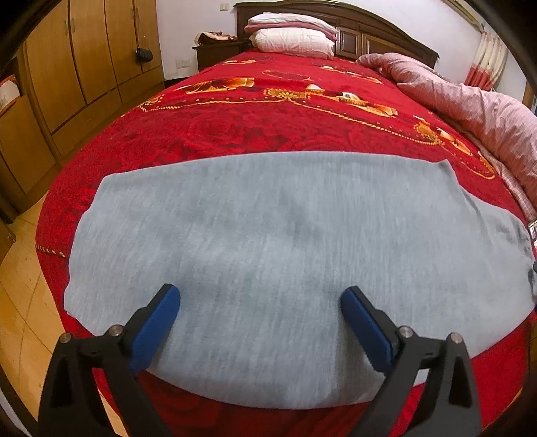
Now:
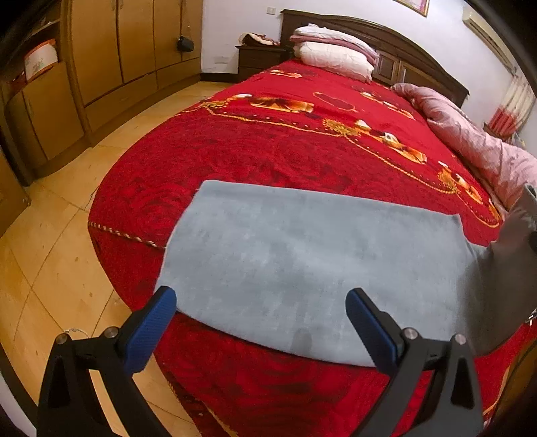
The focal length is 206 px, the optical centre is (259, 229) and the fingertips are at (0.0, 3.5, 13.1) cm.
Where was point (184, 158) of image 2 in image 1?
[102, 159]
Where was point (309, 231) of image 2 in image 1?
[211, 210]
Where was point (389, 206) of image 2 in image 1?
[339, 156]
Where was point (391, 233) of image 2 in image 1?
[347, 194]
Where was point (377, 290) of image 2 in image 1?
[326, 282]
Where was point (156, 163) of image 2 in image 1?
[80, 170]
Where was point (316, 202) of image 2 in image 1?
[225, 169]
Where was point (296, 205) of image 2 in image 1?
[197, 179]
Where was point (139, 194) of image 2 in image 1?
[60, 206]
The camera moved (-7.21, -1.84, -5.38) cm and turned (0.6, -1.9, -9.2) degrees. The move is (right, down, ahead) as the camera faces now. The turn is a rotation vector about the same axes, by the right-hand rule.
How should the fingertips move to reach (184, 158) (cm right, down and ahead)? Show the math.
Match in image 1: (102, 159)
Lens distortion: too large to triangulate
Estimated depth ≈ 25.1 cm
Right of the camera ≈ -10.1 cm
Down from the camera ≈ -9.5 cm
Offset = (right, down, depth) - fingertips = (-10.1, -9.5, 25.1) - (0.0, 3.5, 13.1) = (-10.1, -13.0, 12.0) cm
Would closing now pinch that exact spot? no
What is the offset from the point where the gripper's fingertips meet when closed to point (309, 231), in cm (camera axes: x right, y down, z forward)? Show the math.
Match in image 1: (211, 210)
Lens distortion: small
Without the rotation = (211, 210) rotated by (-0.6, 1.9, 9.2) degrees = (222, 205)
Shift in x = 222 - 309 = -87 px
Pixels from centre = 222 - 259 = -37 px
Depth = (focal length · move right - pixels from centre · move ahead) / shift = (206 · (-7.21) - (-37) · (-5.38)) / (-87) = (-1485.26 - 199.06) / (-87) = -1684.32 / (-87) = 19.4 cm
Right of the camera = (x - centre x) · depth / focal length = (309 - 259) · 19.4 / 206 = 4.7 cm
Down from the camera = (y - centre y) · depth / focal length = (231 - 229) · 19.4 / 206 = 0.2 cm
Offset = (right, down, depth) - fingertips = (4.7, 0.2, 19.4) - (0.0, 3.5, 13.1) = (4.7, -3.3, 6.3) cm
Would closing now pinch that exact spot? no
